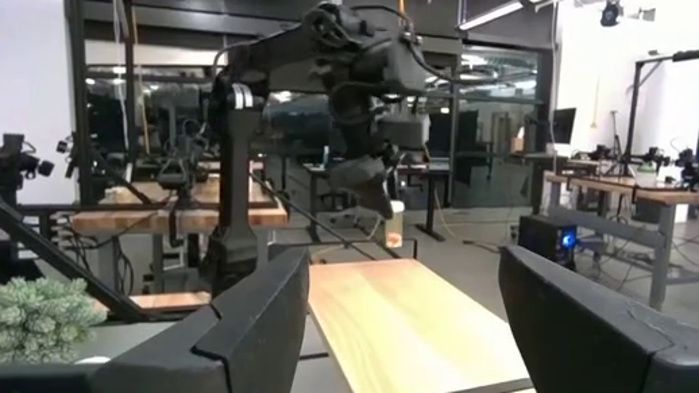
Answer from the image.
Along the viewing direction, how far away is the spot at pixel (x=448, y=365)? Reply in plain English. 1.2 ft.
Determine whether the spot at pixel (x=579, y=72) is positioned at a distance of less than 7 ft from the camera. Return a boolean. False
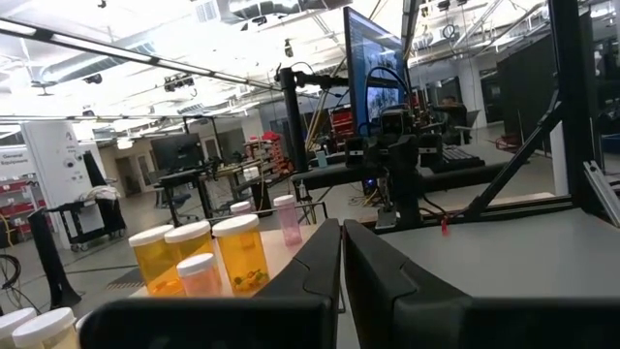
Along the viewing direction, how far away is the spot at pixel (x=83, y=307)? Reply in plain English. 8.8 ft.
Determine whether the spot at pixel (x=336, y=232) is positioned at a distance of less than 0.5 ft from the camera. Return a boolean. True
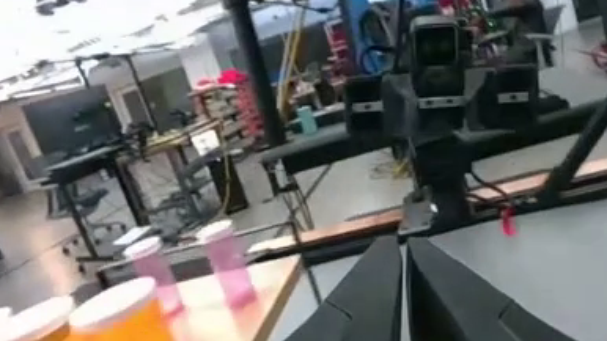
Along the viewing direction, how far away is the spot at pixel (x=247, y=175)? Reply in plain English. 15.8 ft.
Determine whether the spot at pixel (x=186, y=156) is positioned at a distance of less than 9.1 ft from the camera. Return a boolean. False
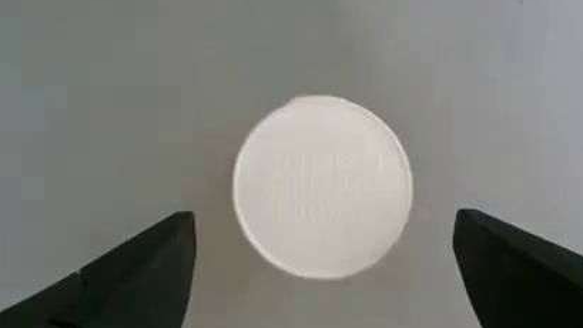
Along the viewing direction, how far away is the spot at pixel (x=566, y=111)? Reply in plain English. 0.6 ft.
Determine whether the spot at pixel (x=247, y=258) is positioned at a distance of less than 0.7 ft from the camera. Return a boolean. True
